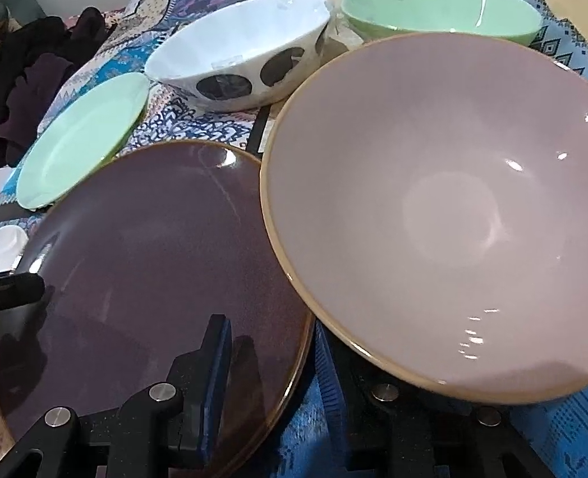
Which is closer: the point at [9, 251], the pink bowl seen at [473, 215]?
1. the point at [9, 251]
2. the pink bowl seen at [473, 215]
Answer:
2. the pink bowl seen at [473, 215]
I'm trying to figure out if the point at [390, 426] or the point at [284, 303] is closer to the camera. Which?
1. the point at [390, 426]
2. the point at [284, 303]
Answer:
1. the point at [390, 426]
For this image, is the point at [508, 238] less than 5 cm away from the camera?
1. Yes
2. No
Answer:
2. No
